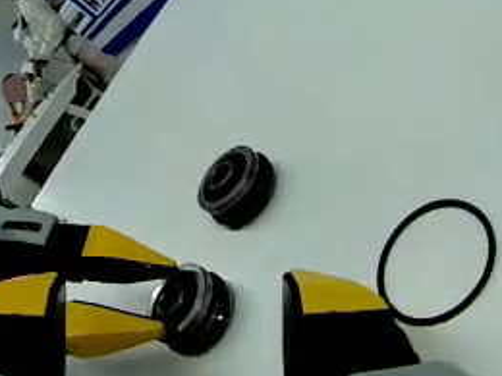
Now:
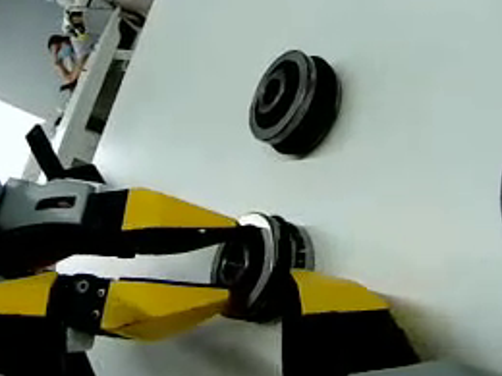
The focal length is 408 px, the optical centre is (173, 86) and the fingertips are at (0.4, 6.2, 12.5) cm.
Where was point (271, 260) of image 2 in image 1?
[200, 300]
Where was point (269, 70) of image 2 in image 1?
[221, 157]
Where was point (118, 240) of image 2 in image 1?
[74, 264]
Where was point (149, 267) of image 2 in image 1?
[94, 292]
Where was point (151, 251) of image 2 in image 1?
[100, 279]
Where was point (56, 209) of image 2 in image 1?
[21, 231]
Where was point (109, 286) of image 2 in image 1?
[66, 303]
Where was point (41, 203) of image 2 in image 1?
[7, 224]
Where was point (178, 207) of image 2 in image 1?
[131, 245]
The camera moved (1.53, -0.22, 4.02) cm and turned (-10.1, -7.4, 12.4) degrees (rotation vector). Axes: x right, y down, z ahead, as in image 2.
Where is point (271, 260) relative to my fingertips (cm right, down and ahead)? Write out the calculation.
In image 1: (200, 300)
Lens distortion: too large to triangulate
Depth by eye ≈ 12.4 cm
Right of the camera ≈ 3.2 cm
Down from the camera ≈ 5.8 cm
Offset = (right, down, depth) - fingertips = (3.2, 5.8, 12.4) - (0.4, 6.2, 12.5) = (2.8, -0.4, -0.1) cm
Between the fingers? maybe
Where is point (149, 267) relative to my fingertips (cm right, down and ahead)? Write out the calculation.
In image 1: (94, 292)
Lens distortion: too large to triangulate
Depth by eye ≈ 26.3 cm
Right of the camera ≈ -1.7 cm
Down from the camera ≈ 12.5 cm
Offset = (right, down, depth) - fingertips = (-1.7, 12.5, 26.3) - (0.4, 6.2, 12.5) = (-2.1, 6.3, 13.8) cm
Between the fingers? no
